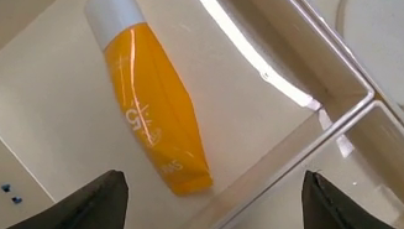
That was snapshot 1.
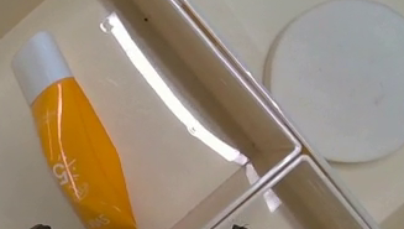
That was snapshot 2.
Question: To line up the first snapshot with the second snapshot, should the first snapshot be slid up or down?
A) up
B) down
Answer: B

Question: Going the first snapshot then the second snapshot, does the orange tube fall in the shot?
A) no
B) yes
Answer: B

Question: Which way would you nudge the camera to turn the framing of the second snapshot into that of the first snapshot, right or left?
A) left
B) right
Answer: A

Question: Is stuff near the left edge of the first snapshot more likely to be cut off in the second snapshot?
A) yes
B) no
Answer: A

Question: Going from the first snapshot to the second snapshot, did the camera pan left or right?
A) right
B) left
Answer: A

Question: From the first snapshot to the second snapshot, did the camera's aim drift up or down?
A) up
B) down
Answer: A

